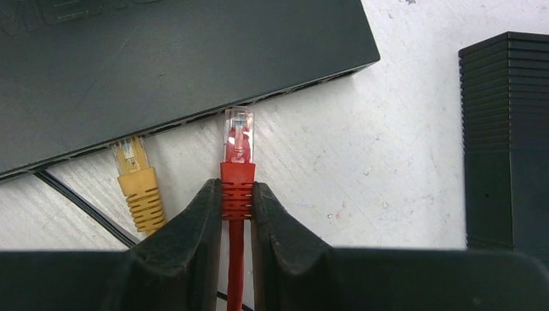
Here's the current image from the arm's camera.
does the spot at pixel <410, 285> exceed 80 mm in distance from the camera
No.
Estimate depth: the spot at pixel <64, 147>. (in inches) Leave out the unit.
4.6
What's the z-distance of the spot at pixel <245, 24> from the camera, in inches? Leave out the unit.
5.3
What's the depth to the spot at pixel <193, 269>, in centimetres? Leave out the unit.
6.4
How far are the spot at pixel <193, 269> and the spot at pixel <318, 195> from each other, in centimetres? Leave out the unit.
10.6
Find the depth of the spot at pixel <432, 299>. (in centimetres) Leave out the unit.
3.3
